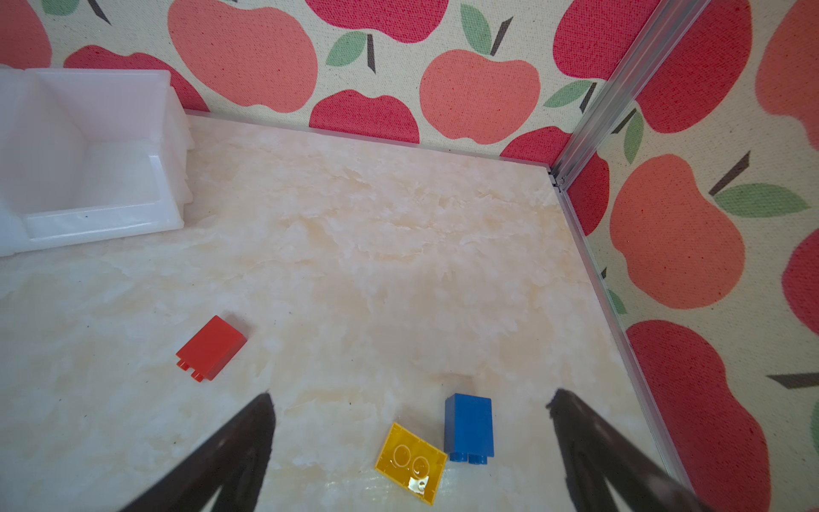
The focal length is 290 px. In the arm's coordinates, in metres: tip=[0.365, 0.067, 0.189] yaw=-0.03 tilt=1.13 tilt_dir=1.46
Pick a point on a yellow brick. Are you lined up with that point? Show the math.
Yellow brick: pixel (410, 461)
Where the gripper would land, going straight down: (374, 451)
Gap right in the picture ≈ 0.026 m
Gap up in the picture ≈ -0.007 m
Picture right, in the arm's axes = (cos(yaw), sin(yaw)) = (cos(-0.03), sin(-0.03)) = (1.000, -0.030)
Picture up, in the arm's axes = (-sin(yaw), cos(yaw)) = (0.030, 1.000)
Move = gap right × picture right + gap up × picture up = 0.026 × (1.000, -0.030) + (-0.007) × (0.030, 1.000) = (0.026, -0.008) m
New position = tip + move = (0.365, 0.067) + (0.026, -0.008) = (0.391, 0.059) m
Length of the move = √(0.026² + (-0.008)²) = 0.027 m
Lined up (within 0.02 m)? 0.027 ≥ 0.02, so no
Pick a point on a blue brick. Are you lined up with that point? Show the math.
Blue brick: pixel (468, 428)
Where the gripper would land, going straight down: (374, 451)
Gap right in the picture ≈ 0.072 m
Gap up in the picture ≈ 0.013 m
Picture right, in the arm's axes = (cos(yaw), sin(yaw)) = (cos(-0.03), sin(-0.03)) = (1.000, -0.030)
Picture up, in the arm's axes = (-sin(yaw), cos(yaw)) = (0.030, 1.000)
Move = gap right × picture right + gap up × picture up = 0.072 × (1.000, -0.030) + 0.013 × (0.030, 1.000) = (0.072, 0.011) m
New position = tip + move = (0.365, 0.067) + (0.072, 0.011) = (0.437, 0.078) m
Length of the move = √(0.072² + 0.011²) = 0.073 m
Lined up (within 0.02 m)? 0.073 ≥ 0.02, so no
